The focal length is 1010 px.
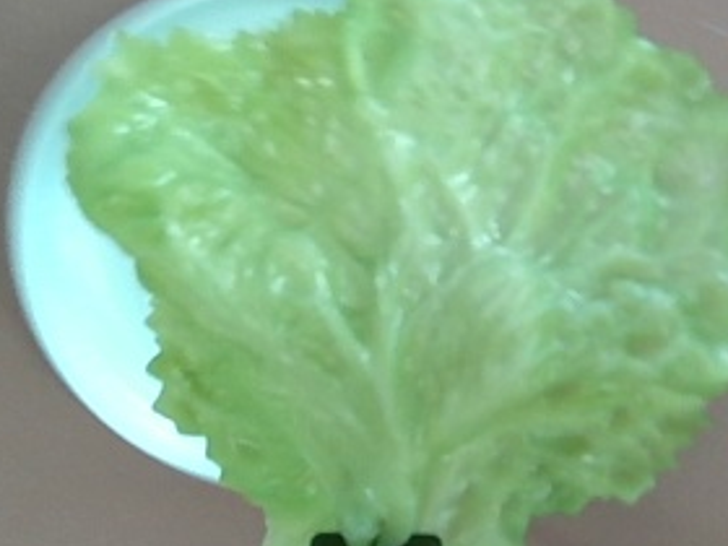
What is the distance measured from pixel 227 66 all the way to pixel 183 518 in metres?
0.322

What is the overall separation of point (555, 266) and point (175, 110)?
6.2 cm

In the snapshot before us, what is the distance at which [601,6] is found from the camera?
155 mm

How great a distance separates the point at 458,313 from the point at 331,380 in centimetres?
2.1

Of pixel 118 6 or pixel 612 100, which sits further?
pixel 118 6

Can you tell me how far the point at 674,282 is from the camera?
15.0 cm

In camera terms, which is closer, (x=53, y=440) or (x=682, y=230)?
(x=682, y=230)

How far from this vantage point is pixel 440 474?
5.82 inches

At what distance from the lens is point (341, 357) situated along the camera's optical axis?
5.74 inches

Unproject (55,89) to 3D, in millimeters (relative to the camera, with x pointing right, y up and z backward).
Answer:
(-118, 71, -396)

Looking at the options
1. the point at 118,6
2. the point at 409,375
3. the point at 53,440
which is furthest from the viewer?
the point at 53,440

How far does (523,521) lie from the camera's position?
157 millimetres

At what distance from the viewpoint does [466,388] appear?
14.6 centimetres

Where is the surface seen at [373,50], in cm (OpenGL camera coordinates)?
(0.2, 3.4, -15.2)

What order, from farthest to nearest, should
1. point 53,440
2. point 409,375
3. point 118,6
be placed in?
point 53,440 → point 118,6 → point 409,375

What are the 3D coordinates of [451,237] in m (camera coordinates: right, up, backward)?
(0.013, 0.005, -0.148)

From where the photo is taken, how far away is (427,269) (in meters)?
0.147

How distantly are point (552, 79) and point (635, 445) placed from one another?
0.059 meters

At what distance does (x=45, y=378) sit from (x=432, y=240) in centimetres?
31.6

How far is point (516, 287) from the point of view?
5.74 inches

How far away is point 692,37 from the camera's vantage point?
0.392 m

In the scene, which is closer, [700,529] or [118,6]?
[118,6]

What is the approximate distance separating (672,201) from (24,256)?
295 mm
